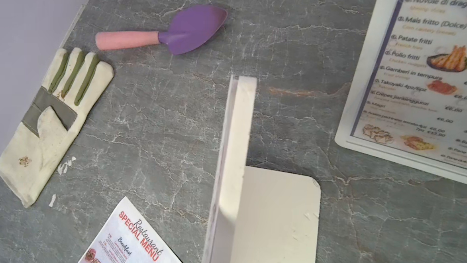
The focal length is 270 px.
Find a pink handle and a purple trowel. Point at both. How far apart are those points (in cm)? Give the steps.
Pink handle: pixel (111, 40), depth ≈ 41.8 cm
Purple trowel: pixel (196, 22), depth ≈ 39.2 cm
Offset across the image ≈ 13.4 cm
Depth offset = 41.8 - 39.2 = 2.6 cm
Straight-line distance = √(offset across the image² + depth offset²) = √(13.4² + 2.6²) = 13.6 cm
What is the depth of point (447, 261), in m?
0.240
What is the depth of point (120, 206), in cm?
37.0
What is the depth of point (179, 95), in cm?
38.4
